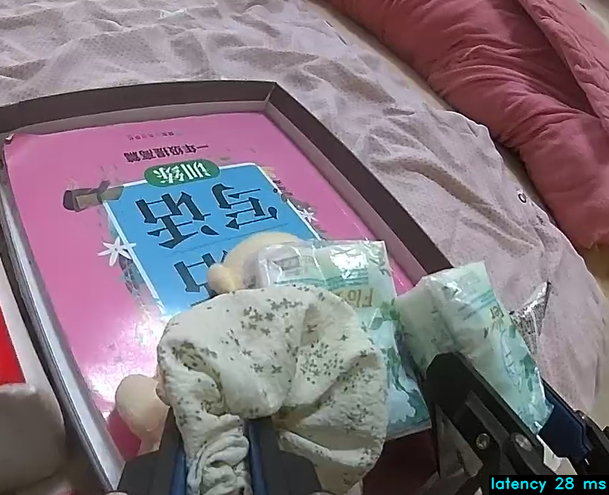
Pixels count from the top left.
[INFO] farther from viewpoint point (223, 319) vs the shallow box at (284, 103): shallow box at (284, 103)
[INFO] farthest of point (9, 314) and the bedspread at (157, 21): bedspread at (157, 21)
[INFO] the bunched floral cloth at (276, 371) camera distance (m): 0.11
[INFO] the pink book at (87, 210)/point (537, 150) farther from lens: point (537, 150)
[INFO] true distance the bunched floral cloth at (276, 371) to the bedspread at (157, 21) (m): 0.46
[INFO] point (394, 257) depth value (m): 0.29
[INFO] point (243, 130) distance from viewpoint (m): 0.32
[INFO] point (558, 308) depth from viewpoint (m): 0.35
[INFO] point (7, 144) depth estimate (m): 0.21
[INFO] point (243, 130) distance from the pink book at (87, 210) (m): 0.15
